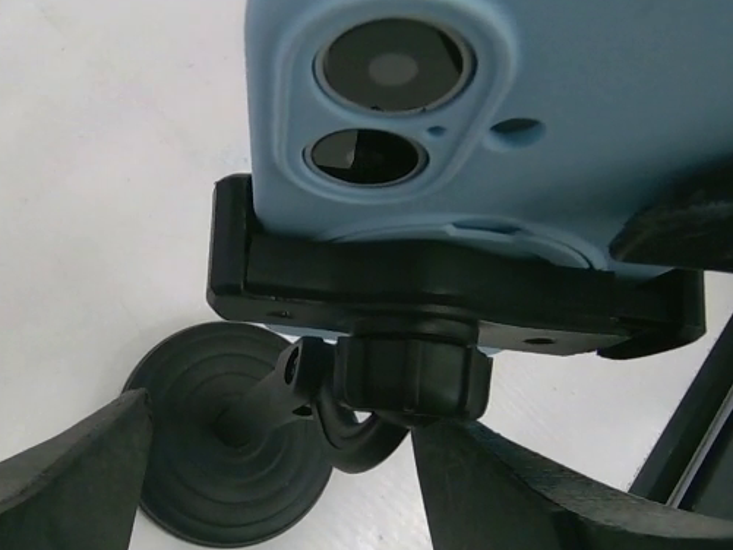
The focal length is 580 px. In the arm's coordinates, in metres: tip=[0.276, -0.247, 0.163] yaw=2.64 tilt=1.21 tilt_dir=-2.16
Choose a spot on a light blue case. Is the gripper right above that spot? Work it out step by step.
Light blue case: pixel (628, 69)
Where the gripper would land: (279, 404)
Error right in the image ≈ 0.012 m
Error up in the image ≈ 0.013 m
Image right, in the arm's axes = (cos(yaw), sin(yaw)) = (cos(2.64), sin(2.64)) = (-0.877, 0.481)
Image up, in the arm's axes = (-sin(yaw), cos(yaw)) = (-0.481, -0.877)
Move = error right · image right + error up · image up = 0.012 · (-0.877, 0.481) + 0.013 · (-0.481, -0.877) = (-0.017, -0.006) m
New position = tip + move = (0.276, -0.247) + (-0.017, -0.006) = (0.259, -0.253) m
Distance to move = √((-0.017)² + (-0.006)²) = 0.018 m
Lined up (within 0.02 m)? 0.018 < 0.02, so yes
